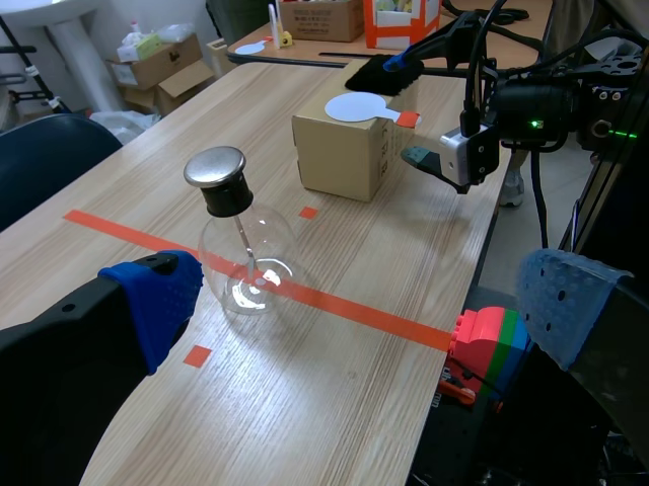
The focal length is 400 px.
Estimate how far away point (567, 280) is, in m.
0.088
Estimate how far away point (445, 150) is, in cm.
36.6
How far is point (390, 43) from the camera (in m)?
0.822
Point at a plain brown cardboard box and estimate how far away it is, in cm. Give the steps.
Location: (140, 75)
Edge pixels: (114, 79), (199, 52)
Apparent size = sqrt((199 - 114)^2 + (79 - 52)^2) = 89 px
Real size: about 48.7 cm
Distance from the camera = focal length * real size / apparent size = 400 * 48.7 / 89 = 218.9 cm
